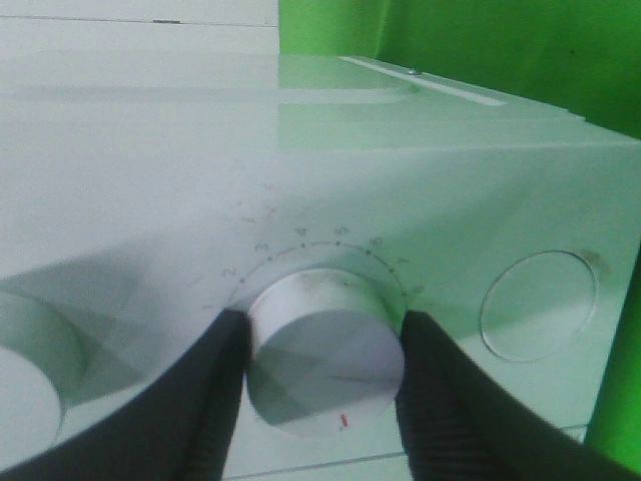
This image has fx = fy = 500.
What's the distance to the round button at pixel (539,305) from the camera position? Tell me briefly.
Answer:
The camera is 13.1cm from the round button at pixel (539,305).
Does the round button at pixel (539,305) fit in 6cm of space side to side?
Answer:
yep
